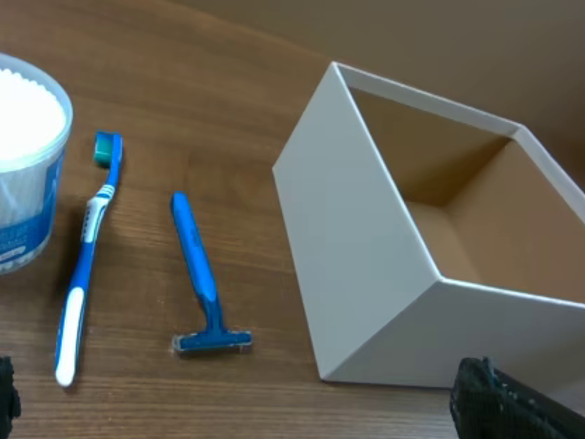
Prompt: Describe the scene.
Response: A blue and white toothbrush and a blue razor lie on a brown wooden surface. To their left is a clear container of white contents with a blue label, and to their right is an open box, white outside and brown inside. Dark gripper parts show at the lower edges.

Prompt: Guess how far pixel (241, 300) is from the lens. Answer in cm. Answer in JSON.
Response: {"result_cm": 27.6}

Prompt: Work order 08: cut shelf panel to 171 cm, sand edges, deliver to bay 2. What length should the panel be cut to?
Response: 171 cm

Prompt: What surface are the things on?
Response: They are on a brown wooden surface with visible grain.

Prompt: Need depth of the square cream-white cardboard box at (376, 275) from the camera. Answer in cm. Answer in JSON.
Response: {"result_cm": 23.4}

Prompt: How far from the camera would you say the slim blue plastic razor at (195, 267) is in cm? Answer in JSON.
Response: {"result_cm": 26.5}

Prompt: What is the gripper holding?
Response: Nothing.

Prompt: How far from the camera would you say pixel (512, 414) is in cm? Answer in JSON.
Response: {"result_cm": 8.0}

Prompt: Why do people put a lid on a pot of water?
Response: A lid traps heat so the water boils faster.

